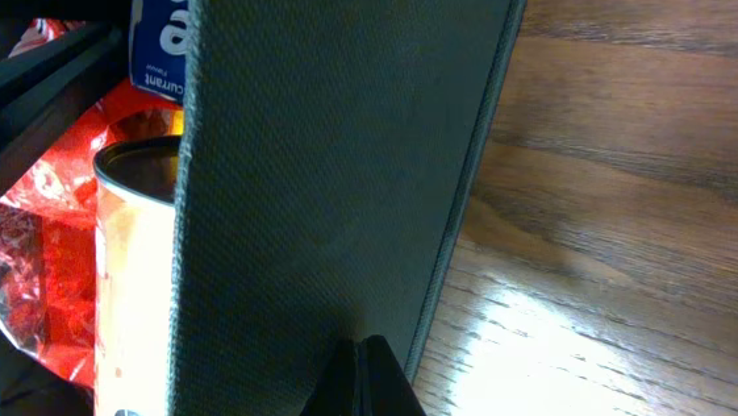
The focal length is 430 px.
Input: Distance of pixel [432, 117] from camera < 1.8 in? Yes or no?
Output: no
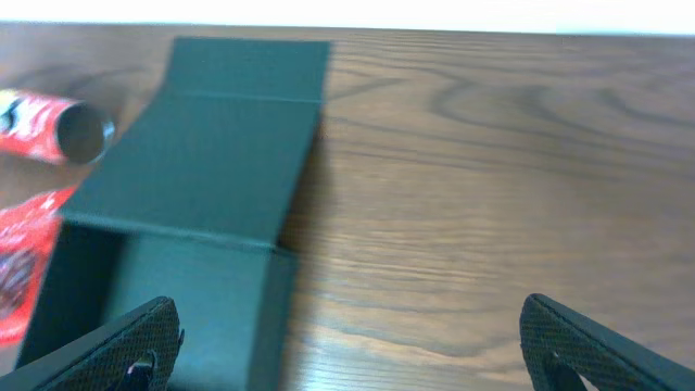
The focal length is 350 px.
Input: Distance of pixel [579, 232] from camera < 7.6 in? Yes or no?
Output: no
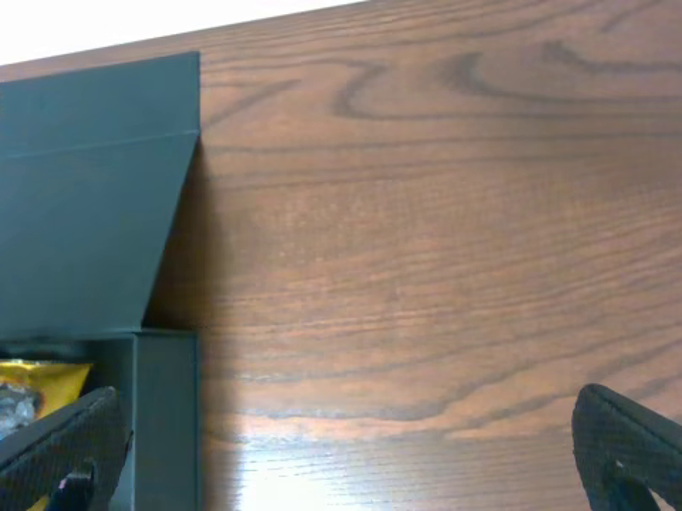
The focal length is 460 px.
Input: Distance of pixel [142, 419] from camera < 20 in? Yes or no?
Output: yes
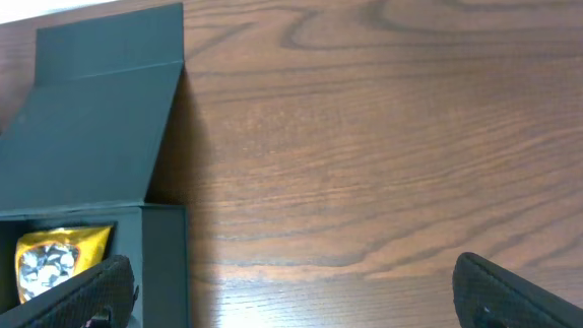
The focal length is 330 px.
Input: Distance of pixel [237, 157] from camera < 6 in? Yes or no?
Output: no
